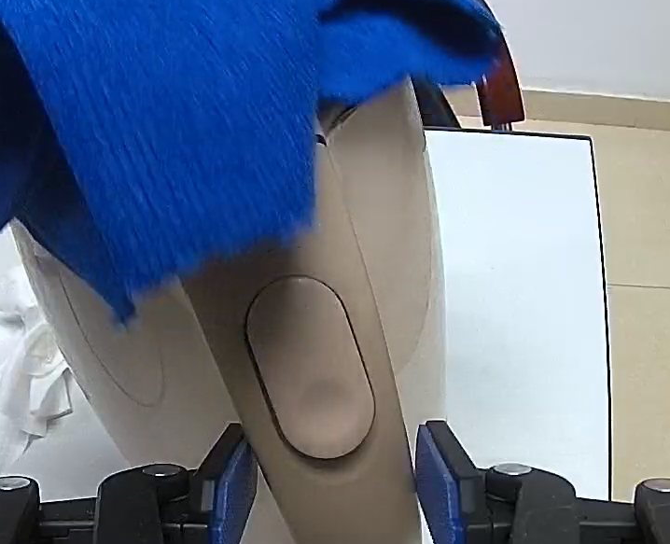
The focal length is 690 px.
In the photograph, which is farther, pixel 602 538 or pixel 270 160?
pixel 270 160

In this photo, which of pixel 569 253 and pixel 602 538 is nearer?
pixel 602 538

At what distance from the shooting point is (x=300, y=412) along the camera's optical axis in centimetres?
12.0

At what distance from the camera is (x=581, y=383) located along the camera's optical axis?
35.6 cm

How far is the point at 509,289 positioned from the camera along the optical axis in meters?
0.407

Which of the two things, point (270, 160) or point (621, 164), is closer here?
point (270, 160)

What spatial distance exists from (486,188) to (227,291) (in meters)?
0.367

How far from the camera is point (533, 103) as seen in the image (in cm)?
174.3

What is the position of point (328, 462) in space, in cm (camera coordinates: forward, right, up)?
(12.2, -0.1, -3.4)

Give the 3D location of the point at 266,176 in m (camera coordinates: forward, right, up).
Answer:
(0.126, -0.012, 0.017)

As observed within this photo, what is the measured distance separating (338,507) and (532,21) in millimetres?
1698

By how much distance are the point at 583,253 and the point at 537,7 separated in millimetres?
1363

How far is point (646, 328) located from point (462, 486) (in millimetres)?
1323

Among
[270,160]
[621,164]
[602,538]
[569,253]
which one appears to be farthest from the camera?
[621,164]

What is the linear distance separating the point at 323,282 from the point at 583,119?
1.797m

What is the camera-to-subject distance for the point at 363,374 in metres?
0.123

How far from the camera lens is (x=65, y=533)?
0.278 ft

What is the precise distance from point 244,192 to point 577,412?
0.905ft

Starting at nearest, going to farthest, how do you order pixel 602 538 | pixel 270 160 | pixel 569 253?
1. pixel 602 538
2. pixel 270 160
3. pixel 569 253

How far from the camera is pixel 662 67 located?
1607 mm

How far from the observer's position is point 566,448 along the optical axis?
1.082 feet

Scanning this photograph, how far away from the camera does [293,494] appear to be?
125mm

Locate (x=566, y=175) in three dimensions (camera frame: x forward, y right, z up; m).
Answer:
(0.474, 0.166, 0.069)
